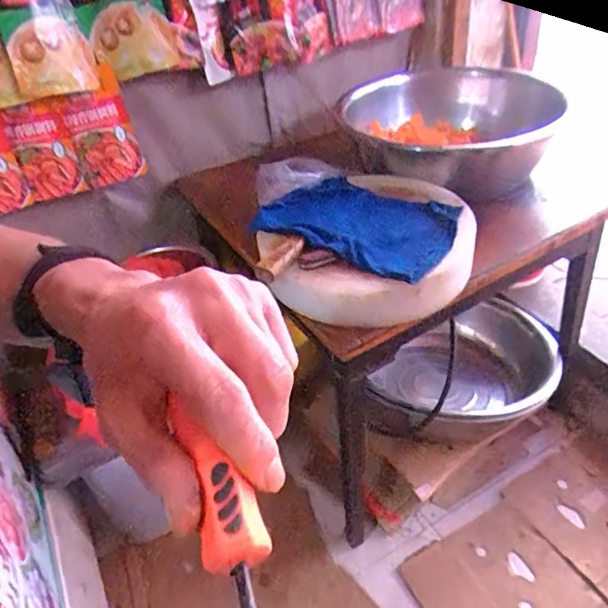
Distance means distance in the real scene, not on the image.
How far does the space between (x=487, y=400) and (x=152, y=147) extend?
1.19 m

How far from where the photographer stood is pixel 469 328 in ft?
5.23

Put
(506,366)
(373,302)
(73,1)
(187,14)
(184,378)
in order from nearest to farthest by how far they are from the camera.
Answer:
(184,378)
(373,302)
(73,1)
(187,14)
(506,366)

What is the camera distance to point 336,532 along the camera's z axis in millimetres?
1325

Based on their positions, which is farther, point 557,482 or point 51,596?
point 557,482

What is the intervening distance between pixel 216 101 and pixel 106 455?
906mm

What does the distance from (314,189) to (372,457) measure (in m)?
0.70

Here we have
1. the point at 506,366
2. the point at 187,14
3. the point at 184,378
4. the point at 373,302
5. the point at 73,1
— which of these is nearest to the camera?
the point at 184,378

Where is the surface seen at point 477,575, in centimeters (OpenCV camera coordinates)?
(41.6, 65.3, 124.4)

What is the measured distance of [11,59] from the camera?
1.07 m

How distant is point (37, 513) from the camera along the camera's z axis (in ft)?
3.45

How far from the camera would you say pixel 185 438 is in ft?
0.69

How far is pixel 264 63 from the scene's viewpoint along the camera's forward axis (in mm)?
1372

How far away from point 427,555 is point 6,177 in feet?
4.45

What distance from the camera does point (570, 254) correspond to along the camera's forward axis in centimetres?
107.3

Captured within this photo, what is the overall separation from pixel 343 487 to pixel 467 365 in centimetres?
59.1

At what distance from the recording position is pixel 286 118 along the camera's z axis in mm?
1563

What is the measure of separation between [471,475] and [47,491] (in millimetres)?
1041

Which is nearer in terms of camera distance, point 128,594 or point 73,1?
point 73,1

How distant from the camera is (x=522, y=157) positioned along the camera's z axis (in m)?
1.04

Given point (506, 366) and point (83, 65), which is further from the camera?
point (506, 366)

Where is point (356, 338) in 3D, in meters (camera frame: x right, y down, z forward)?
(0.093, 0.062, 0.920)

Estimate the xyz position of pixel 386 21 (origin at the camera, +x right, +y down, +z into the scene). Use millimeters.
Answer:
(232, -796, 1460)
